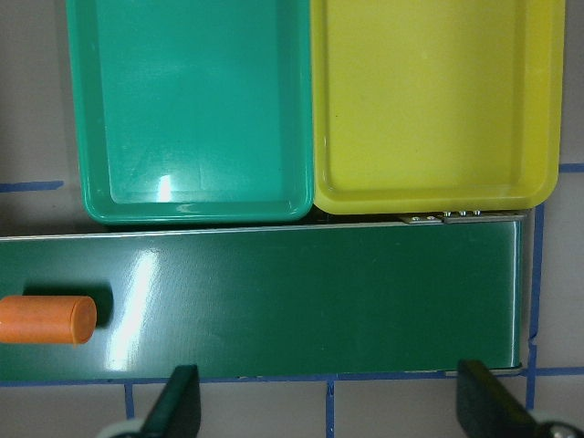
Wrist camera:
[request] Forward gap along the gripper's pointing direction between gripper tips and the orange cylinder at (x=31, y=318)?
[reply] Approximately 23.9 cm.
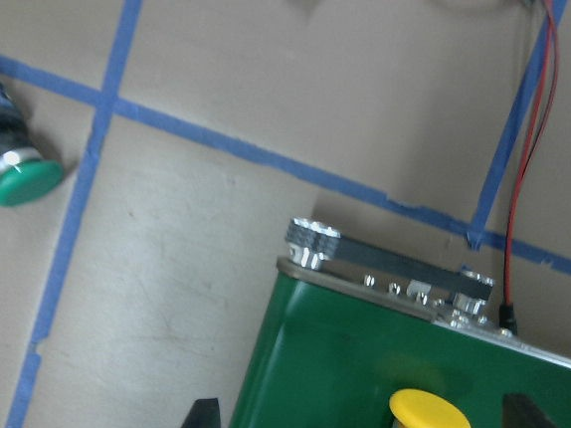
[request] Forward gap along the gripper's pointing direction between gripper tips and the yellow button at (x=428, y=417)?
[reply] Approximately 5.8 cm.
